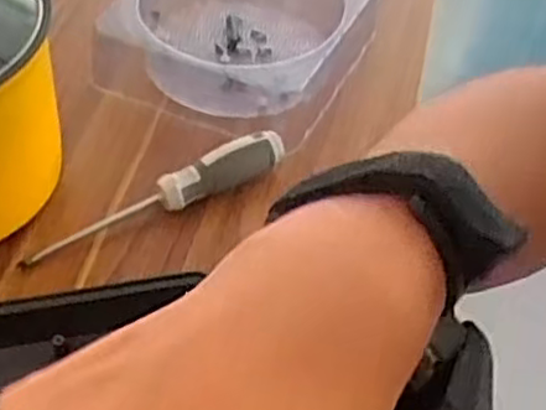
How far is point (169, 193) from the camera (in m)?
0.52
